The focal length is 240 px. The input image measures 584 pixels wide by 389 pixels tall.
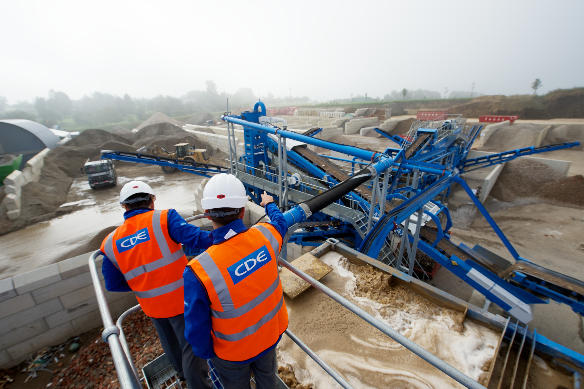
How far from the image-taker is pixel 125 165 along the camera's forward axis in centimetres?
2148

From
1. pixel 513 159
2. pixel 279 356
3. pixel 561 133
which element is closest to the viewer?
pixel 279 356

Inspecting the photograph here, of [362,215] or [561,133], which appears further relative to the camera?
[561,133]

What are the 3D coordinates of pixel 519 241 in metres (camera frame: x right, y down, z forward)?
(9.25, 1.89, 9.72)

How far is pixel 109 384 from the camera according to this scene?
3316mm

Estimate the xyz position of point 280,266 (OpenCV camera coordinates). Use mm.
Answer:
(-184, 1181, 3924)

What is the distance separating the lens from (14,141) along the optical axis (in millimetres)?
22703

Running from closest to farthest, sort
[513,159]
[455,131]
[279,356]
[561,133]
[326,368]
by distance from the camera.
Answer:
[326,368]
[279,356]
[455,131]
[513,159]
[561,133]

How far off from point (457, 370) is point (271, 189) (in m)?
6.65

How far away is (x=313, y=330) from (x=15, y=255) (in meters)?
12.3

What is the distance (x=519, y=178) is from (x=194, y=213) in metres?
18.6

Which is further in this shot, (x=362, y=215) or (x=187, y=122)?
(x=187, y=122)

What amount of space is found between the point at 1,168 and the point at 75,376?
1573cm

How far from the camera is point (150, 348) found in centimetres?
368

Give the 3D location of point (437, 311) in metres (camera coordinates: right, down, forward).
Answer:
(1.88, 1.51, 3.08)

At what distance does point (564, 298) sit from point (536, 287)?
13.0 inches

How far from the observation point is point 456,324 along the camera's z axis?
2.88m

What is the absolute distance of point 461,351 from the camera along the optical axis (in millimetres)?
2580

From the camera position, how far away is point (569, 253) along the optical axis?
28.7ft

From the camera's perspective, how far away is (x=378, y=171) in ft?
10.9

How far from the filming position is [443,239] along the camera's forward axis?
5723mm

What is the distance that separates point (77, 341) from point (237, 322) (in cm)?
446
